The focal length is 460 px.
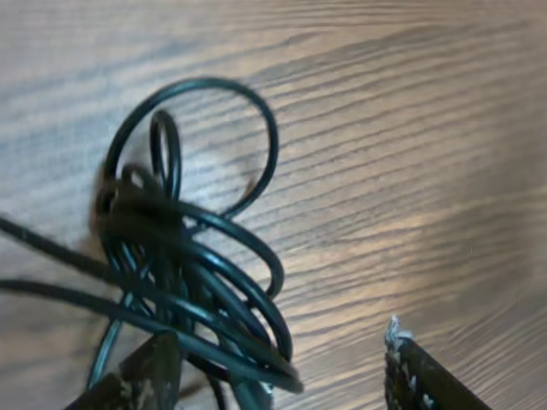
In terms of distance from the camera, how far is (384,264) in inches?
10.41

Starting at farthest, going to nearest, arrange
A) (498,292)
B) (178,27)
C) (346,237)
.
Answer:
(498,292), (346,237), (178,27)

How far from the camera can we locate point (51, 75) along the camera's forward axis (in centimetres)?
21.2

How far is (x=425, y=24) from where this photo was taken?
300mm

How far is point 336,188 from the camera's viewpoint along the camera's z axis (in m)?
0.26

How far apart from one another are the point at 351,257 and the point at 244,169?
0.255ft

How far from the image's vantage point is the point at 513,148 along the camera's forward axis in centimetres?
31.5

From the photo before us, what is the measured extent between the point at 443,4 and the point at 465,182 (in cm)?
12.5

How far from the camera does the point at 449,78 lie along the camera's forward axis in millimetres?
301

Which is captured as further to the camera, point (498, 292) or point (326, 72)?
point (498, 292)

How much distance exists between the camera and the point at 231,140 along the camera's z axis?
240 mm

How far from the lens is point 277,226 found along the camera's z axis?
243mm

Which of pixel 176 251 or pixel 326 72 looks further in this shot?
pixel 326 72

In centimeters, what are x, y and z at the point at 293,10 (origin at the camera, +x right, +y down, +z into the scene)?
(1.2, -11.4, 26.4)

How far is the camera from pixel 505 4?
0.33m

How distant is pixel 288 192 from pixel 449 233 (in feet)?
0.37

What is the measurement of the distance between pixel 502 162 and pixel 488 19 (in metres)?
0.11

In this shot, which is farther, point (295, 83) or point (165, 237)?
point (295, 83)

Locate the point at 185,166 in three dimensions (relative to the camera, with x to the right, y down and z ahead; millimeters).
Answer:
(-44, -19, 229)

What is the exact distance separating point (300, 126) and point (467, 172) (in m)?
0.12

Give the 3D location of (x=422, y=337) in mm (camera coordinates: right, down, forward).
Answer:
(88, 78, 267)

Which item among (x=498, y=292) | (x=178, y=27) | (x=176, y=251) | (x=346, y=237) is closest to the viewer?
(x=176, y=251)

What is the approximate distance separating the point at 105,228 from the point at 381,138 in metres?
0.17
